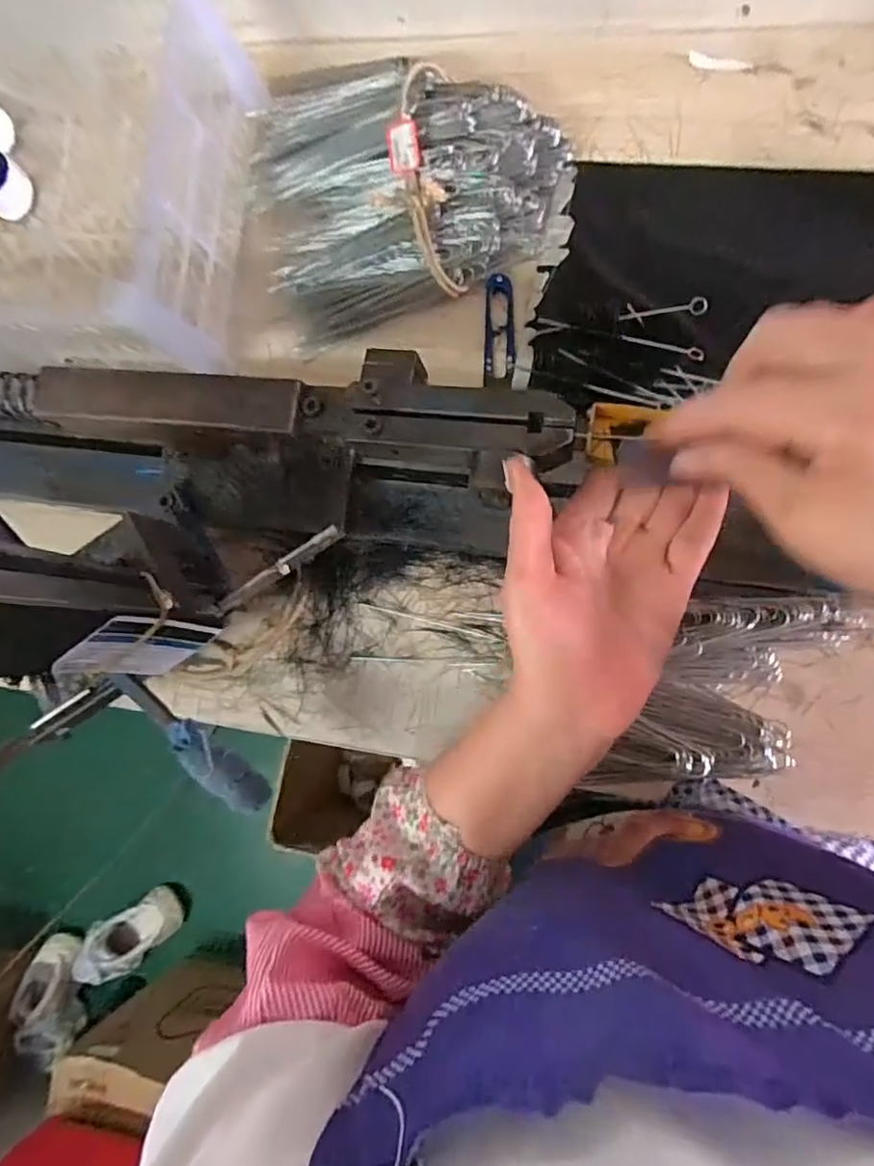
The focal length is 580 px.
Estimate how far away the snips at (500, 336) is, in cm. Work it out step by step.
Edge pixels: (502, 273), (500, 383)
True size ≈ 8.7 cm
Apparent size = sqrt((502 - 500)^2 + (383 - 273)^2) = 110 px
Depth = focal length * true size / apparent size = 580 * 8.7 / 110 = 45.9 cm
